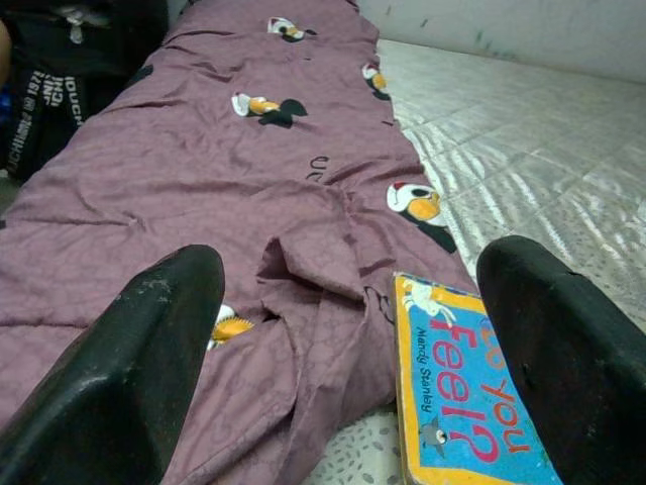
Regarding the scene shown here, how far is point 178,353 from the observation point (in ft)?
0.24

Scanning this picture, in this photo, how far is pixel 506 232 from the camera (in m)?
0.54

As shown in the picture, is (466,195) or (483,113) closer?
(466,195)

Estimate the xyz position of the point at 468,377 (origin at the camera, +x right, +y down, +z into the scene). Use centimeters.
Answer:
(11.0, 10.4, 31.5)

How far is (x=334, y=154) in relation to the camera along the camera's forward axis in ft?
1.89

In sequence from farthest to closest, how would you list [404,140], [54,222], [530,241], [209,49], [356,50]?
[356,50] > [209,49] > [404,140] > [54,222] > [530,241]

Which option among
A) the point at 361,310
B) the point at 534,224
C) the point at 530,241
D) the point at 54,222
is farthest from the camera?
the point at 534,224

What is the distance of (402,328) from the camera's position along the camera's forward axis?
320 millimetres

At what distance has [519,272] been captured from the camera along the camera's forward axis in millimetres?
83

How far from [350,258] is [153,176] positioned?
28.5cm

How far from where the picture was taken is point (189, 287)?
0.259 ft

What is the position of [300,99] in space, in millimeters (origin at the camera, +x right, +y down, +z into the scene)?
(-46, -252, 728)

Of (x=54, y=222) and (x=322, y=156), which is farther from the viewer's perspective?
(x=322, y=156)

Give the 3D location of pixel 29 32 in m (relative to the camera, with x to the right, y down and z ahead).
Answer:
(-0.662, -0.467, 0.919)

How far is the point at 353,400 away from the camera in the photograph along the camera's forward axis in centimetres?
27.7

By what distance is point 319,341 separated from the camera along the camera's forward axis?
0.25 metres

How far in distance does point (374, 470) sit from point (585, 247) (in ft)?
1.42

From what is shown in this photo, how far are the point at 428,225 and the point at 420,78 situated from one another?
67.0cm

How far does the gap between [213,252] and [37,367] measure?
0.25 meters

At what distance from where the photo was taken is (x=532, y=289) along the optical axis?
7.8 cm

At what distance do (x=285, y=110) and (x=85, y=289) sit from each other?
0.45 metres

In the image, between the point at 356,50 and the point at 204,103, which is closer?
the point at 204,103

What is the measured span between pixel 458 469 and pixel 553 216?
44.8cm
